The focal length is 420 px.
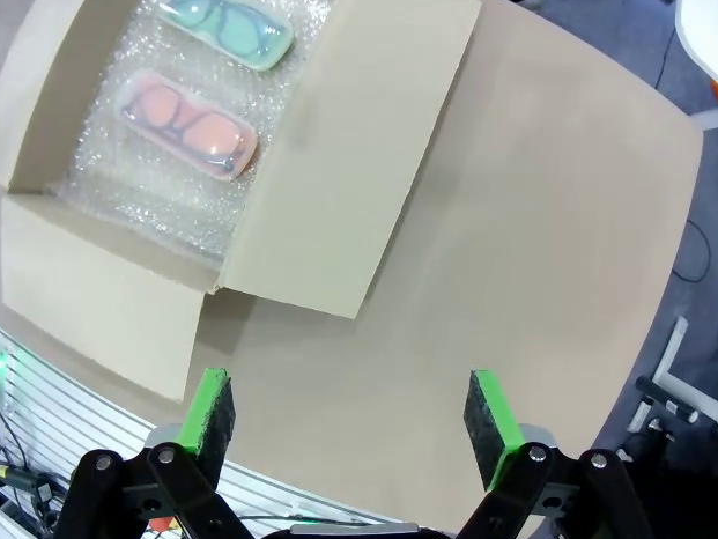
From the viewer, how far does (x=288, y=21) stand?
36.4 centimetres

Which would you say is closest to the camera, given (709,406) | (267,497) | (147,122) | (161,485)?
(161,485)

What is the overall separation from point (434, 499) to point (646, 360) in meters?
1.305

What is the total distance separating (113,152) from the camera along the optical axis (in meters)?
0.389

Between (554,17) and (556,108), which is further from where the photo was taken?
(554,17)

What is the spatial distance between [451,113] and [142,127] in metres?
0.319

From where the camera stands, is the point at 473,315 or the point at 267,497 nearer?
the point at 473,315

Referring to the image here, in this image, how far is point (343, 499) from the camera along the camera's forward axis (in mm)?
440

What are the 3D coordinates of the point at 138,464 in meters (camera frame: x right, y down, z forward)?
(-0.055, 0.049, 0.087)

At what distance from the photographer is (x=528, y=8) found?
1.161 m

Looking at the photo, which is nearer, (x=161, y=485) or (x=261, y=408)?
(x=161, y=485)

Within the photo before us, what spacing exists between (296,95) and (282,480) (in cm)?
40.3

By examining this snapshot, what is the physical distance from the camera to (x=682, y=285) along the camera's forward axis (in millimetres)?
1254

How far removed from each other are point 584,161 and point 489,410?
378mm

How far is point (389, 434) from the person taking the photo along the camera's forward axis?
16.86 inches

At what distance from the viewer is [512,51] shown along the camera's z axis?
0.380 metres

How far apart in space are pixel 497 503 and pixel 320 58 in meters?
0.309

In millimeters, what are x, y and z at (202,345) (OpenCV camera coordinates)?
(-165, 80, 418)

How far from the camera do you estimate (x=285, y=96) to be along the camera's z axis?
1.241 ft

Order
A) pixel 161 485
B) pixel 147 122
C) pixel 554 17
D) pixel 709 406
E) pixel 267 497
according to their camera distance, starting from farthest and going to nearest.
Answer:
1. pixel 554 17
2. pixel 709 406
3. pixel 267 497
4. pixel 147 122
5. pixel 161 485

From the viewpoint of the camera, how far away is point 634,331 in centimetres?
41.3

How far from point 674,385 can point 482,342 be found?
4.222ft

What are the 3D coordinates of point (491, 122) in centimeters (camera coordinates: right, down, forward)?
(13.3, -14.8, 38.9)
